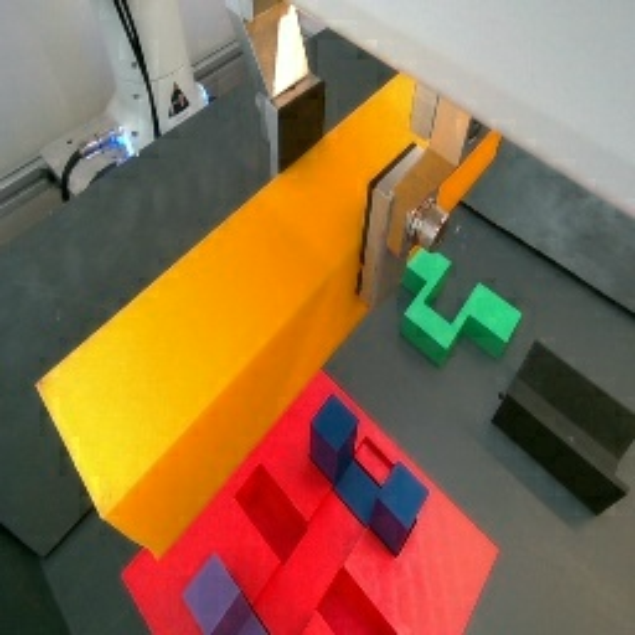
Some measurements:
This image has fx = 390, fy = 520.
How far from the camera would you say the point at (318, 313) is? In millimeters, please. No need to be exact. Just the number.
136

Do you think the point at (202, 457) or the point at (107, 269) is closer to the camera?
point at (202, 457)

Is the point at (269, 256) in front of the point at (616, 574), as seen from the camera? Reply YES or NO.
YES

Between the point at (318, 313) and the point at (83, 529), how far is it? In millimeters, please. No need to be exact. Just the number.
389

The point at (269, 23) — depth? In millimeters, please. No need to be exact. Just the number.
133

